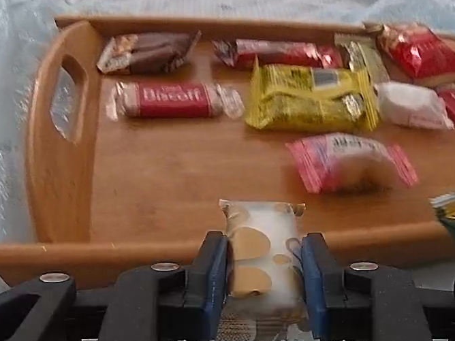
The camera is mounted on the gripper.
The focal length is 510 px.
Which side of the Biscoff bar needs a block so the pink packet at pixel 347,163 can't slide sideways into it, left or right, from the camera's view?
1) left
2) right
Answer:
2) right
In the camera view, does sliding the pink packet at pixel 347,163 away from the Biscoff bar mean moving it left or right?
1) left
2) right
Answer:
2) right
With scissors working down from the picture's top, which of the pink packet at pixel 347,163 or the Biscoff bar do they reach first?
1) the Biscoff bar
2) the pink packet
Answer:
1) the Biscoff bar
